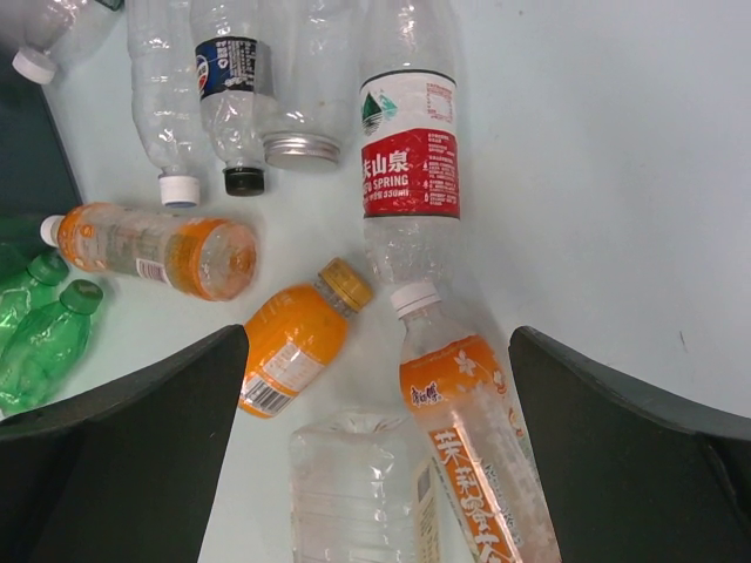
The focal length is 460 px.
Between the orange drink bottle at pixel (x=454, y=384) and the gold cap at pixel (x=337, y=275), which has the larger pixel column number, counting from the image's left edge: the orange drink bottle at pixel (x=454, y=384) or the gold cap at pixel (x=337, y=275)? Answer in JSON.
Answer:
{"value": "the orange drink bottle"}
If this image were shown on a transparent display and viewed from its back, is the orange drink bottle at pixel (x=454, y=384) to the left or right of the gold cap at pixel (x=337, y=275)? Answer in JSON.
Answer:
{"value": "left"}
